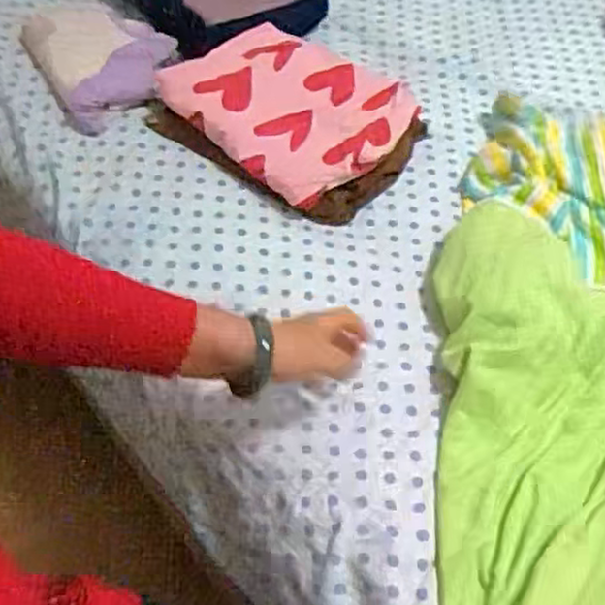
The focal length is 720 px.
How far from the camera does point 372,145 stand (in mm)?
809

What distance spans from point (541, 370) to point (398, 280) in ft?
0.603

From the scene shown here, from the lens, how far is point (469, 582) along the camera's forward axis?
22.60 inches

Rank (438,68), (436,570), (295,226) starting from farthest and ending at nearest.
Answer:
(438,68) > (295,226) > (436,570)

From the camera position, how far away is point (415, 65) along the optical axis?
1022mm

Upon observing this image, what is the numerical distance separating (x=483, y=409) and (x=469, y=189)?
30.9 cm

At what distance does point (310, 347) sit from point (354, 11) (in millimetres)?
740

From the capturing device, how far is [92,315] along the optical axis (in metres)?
0.542

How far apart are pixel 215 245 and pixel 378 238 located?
0.183 metres

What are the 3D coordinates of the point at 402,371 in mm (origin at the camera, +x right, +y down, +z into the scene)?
(99, 68, 700)

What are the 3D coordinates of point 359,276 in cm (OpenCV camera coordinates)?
(6.1, -2.8, 76.9)

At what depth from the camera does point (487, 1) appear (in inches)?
47.69

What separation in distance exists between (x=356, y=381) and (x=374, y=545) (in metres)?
0.159

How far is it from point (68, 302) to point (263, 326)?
0.145 m

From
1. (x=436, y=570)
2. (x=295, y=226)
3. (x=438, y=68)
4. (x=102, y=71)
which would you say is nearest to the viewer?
(x=436, y=570)

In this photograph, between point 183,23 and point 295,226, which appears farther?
point 183,23

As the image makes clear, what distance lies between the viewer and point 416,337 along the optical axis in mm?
723

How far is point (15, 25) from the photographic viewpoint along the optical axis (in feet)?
3.257

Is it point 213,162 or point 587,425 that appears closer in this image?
point 587,425

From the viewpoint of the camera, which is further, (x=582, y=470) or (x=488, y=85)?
(x=488, y=85)

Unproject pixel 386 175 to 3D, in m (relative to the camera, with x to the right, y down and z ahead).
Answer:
(0.099, -0.149, 0.843)

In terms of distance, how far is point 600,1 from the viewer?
1139 mm

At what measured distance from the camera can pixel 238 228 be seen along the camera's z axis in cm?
80.5
